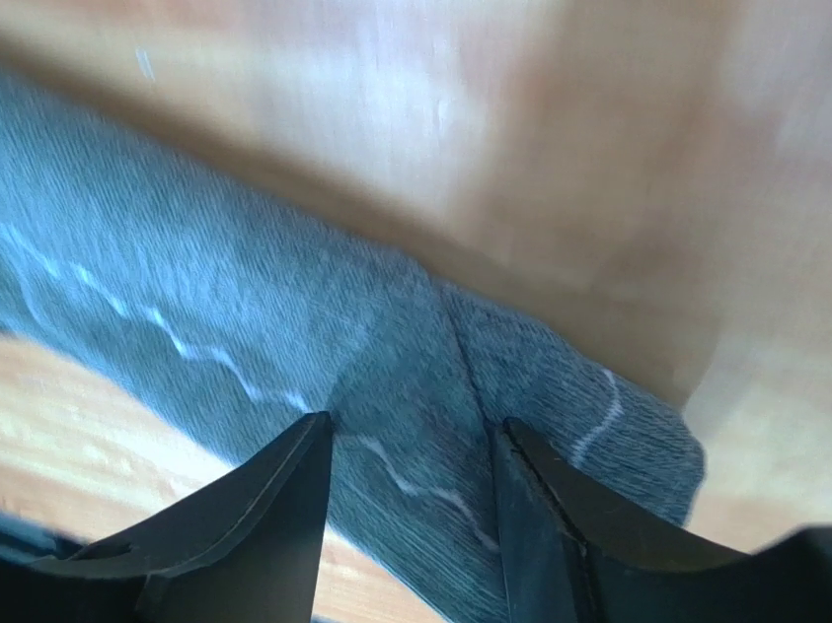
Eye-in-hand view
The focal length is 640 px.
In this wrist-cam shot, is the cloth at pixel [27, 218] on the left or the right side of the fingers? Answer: left
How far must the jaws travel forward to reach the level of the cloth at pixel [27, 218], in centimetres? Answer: 4.6 cm
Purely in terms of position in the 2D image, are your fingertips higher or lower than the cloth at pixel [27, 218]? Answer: lower
